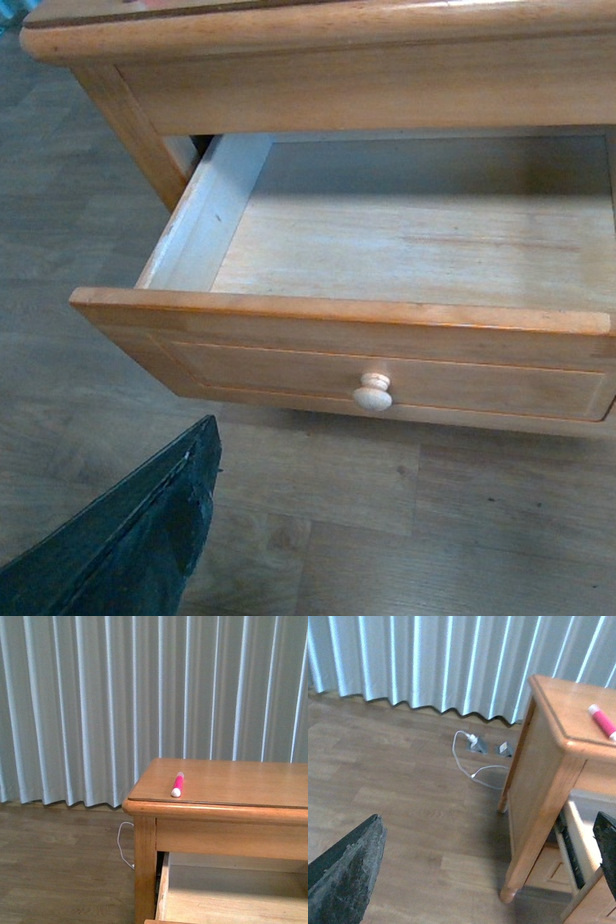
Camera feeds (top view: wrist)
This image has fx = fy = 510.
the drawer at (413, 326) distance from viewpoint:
267 mm
